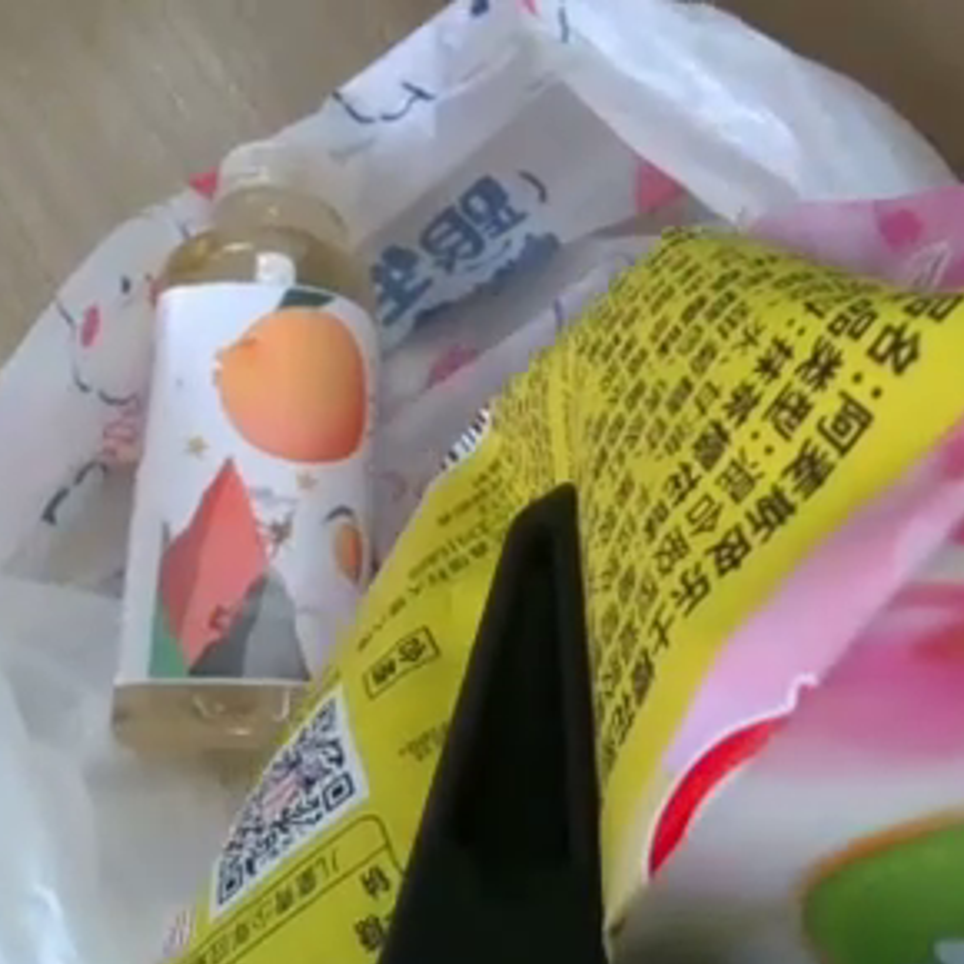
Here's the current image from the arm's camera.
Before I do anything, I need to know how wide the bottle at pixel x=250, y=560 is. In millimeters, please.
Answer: 56 mm
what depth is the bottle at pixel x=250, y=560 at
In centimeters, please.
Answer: 26.8 cm
